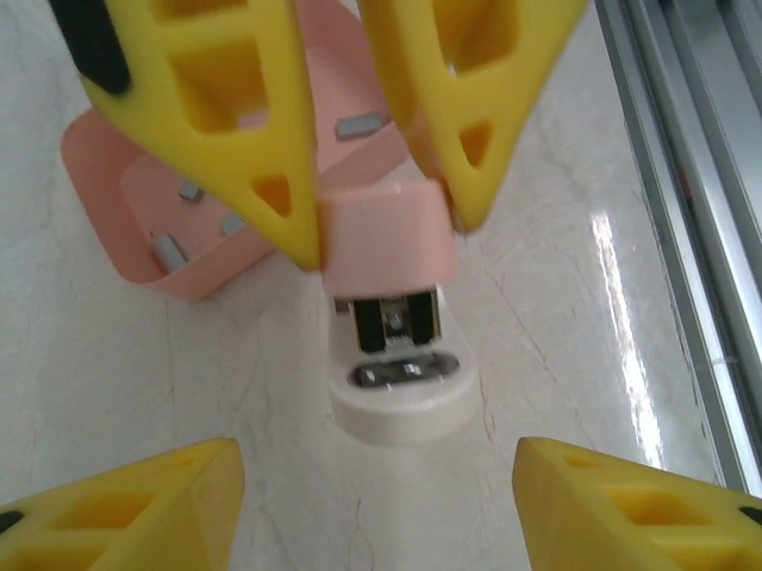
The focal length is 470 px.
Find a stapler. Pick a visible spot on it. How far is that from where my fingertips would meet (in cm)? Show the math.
Where the fingertips would meet: pixel (378, 463), depth ≈ 9.3 cm
Stapler: pixel (387, 232), depth ≈ 6.5 cm
Forward = object depth − fingertip depth = 6.5 − 9.3 = -2.8 cm
Right of the fingertips ≈ 0.1 cm
Down from the fingertips ≈ -4.3 cm
Total distance = √(forward² + right² + down²) = √((-2.8)² + 0.1² + (-4.3)²) = 5.1 cm
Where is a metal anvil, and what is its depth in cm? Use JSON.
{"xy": [405, 375], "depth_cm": 7.8}
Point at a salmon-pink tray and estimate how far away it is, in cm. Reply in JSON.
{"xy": [101, 161], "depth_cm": 29.0}
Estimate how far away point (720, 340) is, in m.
0.21
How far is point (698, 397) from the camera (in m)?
0.21
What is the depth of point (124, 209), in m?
0.29
